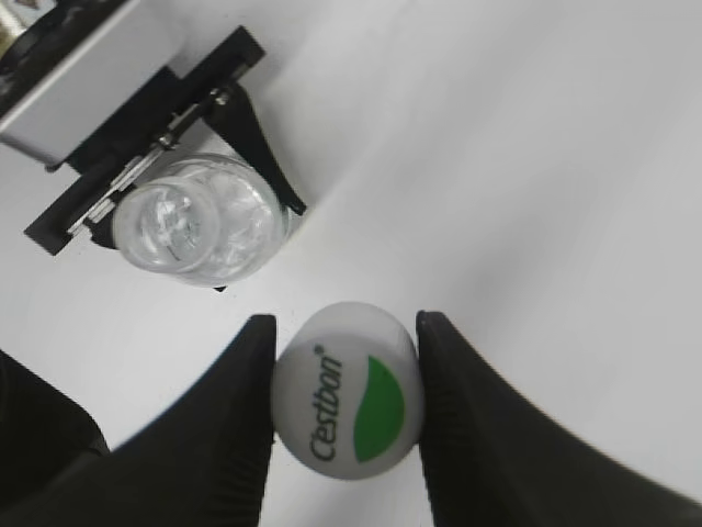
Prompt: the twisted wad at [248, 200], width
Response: I don't see the twisted wad anywhere in the frame.

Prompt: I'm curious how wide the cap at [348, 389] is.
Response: It measures about 0.029 metres.

